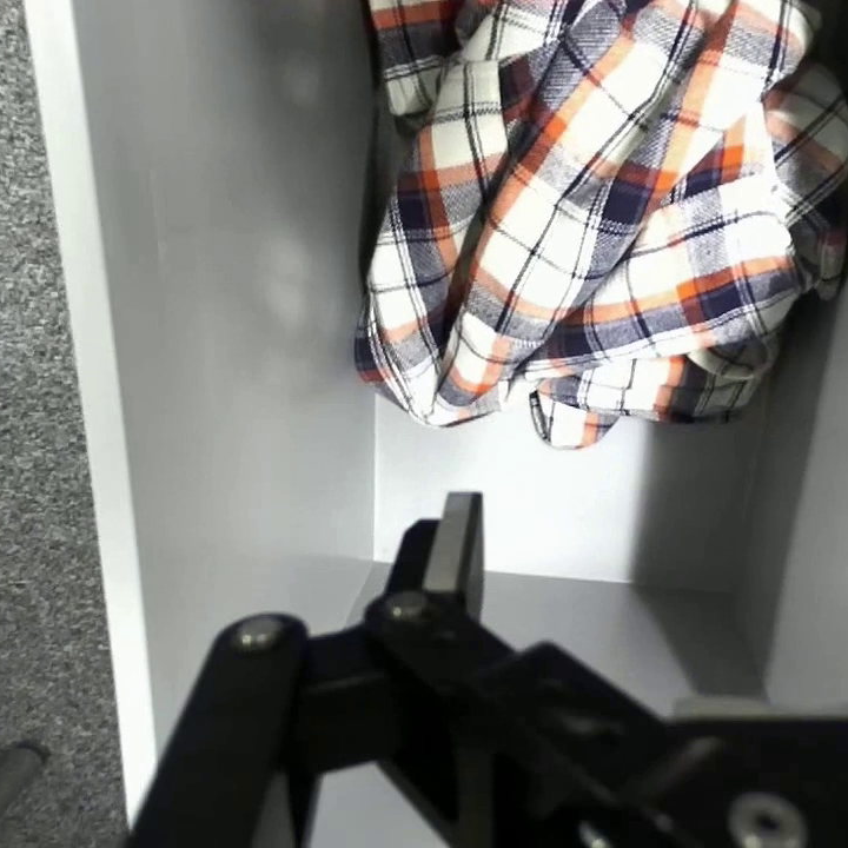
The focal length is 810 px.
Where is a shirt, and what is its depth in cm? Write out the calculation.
Pixel: (614, 222)
Edge pixels: (381, 223), (843, 223)
Size in pixels = 843 - 381 = 462 px
Real size ≈ 30.8 cm
Depth = focal length * real size / size in pixels = 810 * 30.8 / 462 = 54.0 cm
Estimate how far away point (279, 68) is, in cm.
43.8
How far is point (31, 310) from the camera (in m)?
1.043
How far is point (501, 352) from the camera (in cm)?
56.0
